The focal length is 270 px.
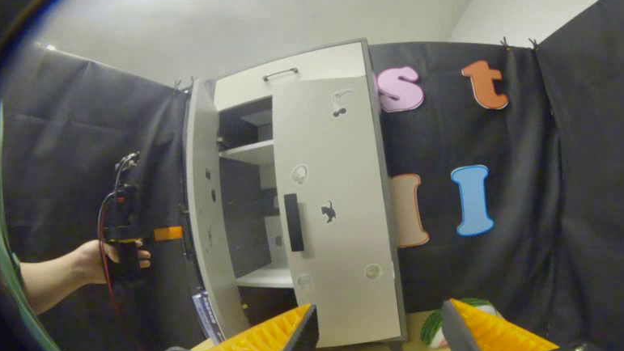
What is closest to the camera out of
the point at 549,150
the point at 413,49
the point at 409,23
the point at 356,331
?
the point at 356,331

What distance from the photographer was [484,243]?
82.8cm

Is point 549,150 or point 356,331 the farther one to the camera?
point 549,150

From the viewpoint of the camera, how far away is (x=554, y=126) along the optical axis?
2.457 feet

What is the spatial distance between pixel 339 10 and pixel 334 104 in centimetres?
189.0

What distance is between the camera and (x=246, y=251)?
859 mm

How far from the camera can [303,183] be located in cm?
66.1

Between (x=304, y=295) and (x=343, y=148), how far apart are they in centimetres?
45.3

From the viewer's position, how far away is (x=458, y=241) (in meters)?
0.87

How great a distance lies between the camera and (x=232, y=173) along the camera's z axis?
868 millimetres

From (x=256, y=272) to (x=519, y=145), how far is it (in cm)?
118.7

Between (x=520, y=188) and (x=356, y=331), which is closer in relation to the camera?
(x=356, y=331)

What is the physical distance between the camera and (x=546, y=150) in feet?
2.50

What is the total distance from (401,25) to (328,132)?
2291 millimetres

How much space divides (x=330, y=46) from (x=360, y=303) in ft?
2.83

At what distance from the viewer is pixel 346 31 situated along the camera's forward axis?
2.19 metres

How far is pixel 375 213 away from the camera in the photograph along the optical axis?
60.6 centimetres

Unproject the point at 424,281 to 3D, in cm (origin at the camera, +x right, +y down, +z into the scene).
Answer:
(44.1, 48.9, 89.7)

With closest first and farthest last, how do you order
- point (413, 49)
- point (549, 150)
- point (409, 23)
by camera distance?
1. point (549, 150)
2. point (413, 49)
3. point (409, 23)

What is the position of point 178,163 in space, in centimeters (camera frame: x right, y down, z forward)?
(-63.7, -7.5, 111.2)

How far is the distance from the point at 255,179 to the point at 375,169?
1.820 ft

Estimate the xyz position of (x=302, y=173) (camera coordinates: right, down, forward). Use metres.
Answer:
(-0.025, -0.006, 0.664)
